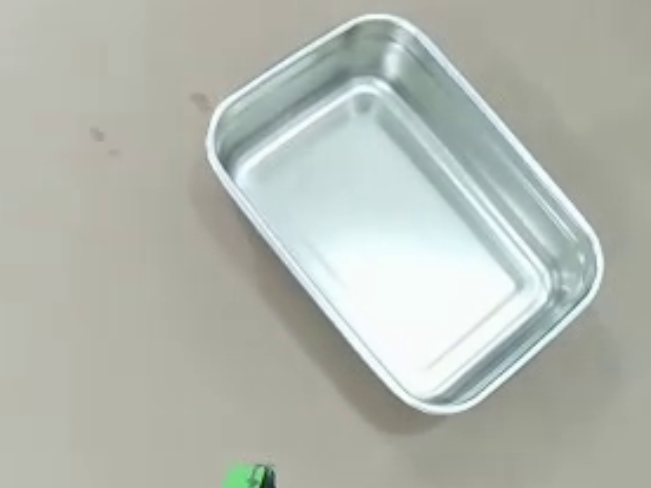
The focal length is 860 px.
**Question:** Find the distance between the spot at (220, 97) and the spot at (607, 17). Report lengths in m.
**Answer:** 0.242 m

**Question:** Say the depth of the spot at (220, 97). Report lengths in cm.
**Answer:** 46.1 cm

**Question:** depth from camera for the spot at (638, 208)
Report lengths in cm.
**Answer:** 46.6 cm

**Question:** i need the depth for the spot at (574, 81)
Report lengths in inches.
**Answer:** 19.0 in

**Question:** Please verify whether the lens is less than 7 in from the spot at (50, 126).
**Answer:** No

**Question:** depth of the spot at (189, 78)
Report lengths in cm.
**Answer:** 46.1 cm

